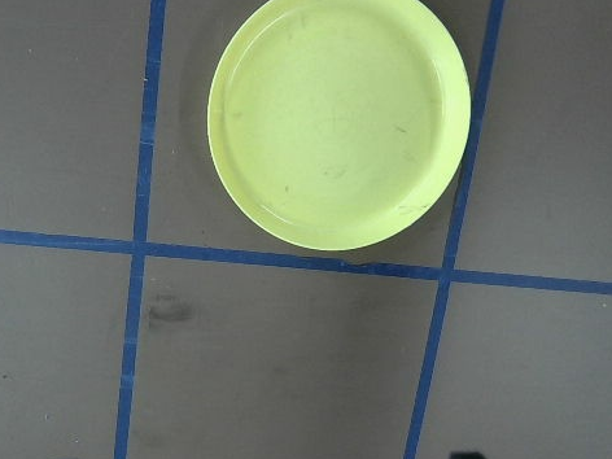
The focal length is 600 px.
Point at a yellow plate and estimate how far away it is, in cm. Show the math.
Position in the image: (337, 110)
Edges: (242, 210), (435, 17)
Span in pixels = √((435 − 242)² + (210 − 17)²) = 273 px
Real span ≈ 18.4 cm
Depth = focal length × real span / span in pixels = 600 × 18.4 / 273 = 40.4 cm
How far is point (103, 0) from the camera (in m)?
0.40
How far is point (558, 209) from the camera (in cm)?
46.1
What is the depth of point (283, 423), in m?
0.48
